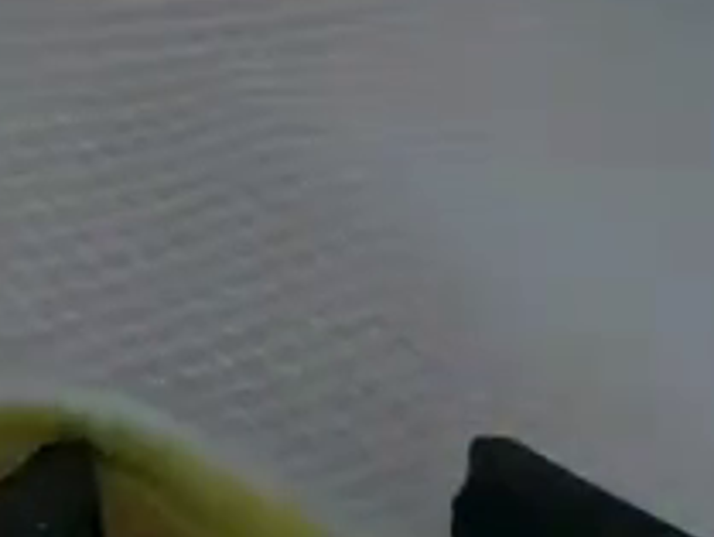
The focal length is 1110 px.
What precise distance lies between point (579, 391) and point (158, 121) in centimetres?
6.7

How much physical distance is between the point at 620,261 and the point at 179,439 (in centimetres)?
6.9

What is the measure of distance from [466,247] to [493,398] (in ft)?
0.07

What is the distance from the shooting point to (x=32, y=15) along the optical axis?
14.5cm

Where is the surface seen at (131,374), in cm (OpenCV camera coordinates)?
(-2.8, 1.3, 13.6)

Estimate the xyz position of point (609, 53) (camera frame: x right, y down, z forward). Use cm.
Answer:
(3.6, -3.2, 17.4)

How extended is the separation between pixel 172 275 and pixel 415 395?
0.116 ft

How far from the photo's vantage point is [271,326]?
0.472 feet

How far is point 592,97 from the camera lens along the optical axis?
0.17 m

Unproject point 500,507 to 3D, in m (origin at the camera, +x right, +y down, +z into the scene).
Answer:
(0.012, 0.020, 0.097)

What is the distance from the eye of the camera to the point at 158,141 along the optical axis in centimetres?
14.6

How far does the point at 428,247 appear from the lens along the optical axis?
0.504ft

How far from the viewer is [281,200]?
148 mm

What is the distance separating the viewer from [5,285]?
13.4 centimetres

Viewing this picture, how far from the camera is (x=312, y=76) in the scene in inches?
6.11

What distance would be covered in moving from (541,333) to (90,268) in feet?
0.20

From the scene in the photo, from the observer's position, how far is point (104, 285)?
0.14m

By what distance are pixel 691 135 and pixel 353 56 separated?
53 mm
